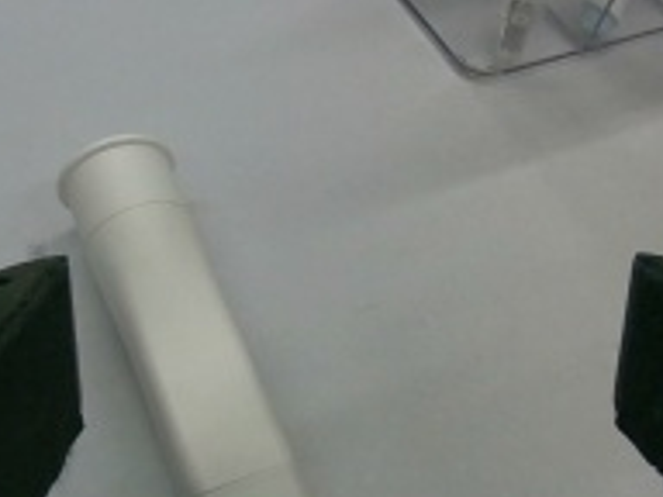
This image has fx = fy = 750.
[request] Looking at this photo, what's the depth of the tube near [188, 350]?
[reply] Somewhere near 138 millimetres.
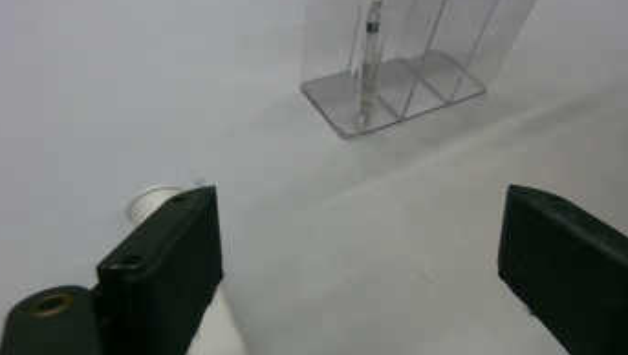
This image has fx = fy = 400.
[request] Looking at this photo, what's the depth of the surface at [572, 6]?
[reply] Somewhere near 401 millimetres.
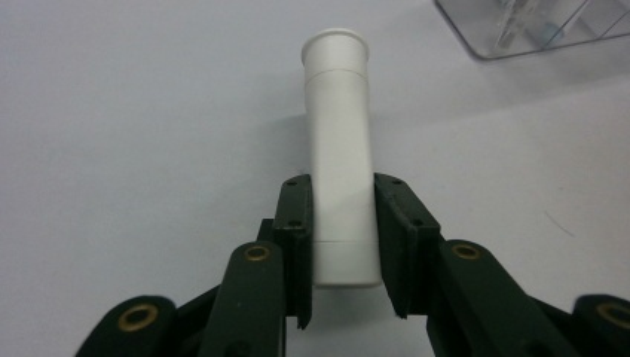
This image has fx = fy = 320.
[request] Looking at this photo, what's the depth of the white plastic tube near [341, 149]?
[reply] Somewhere near 86 millimetres.
